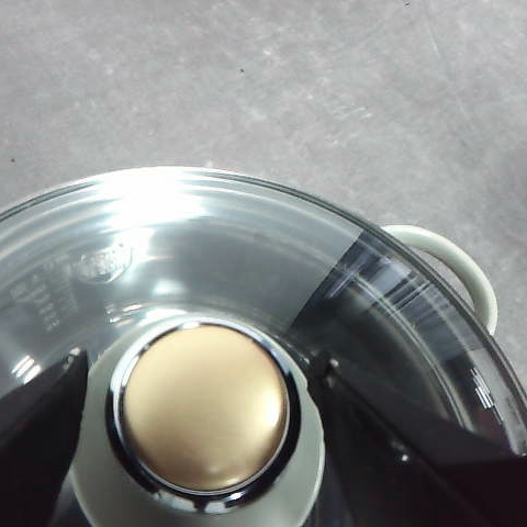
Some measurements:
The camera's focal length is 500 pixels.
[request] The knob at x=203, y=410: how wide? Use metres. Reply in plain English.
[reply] I'd say 0.037 m.
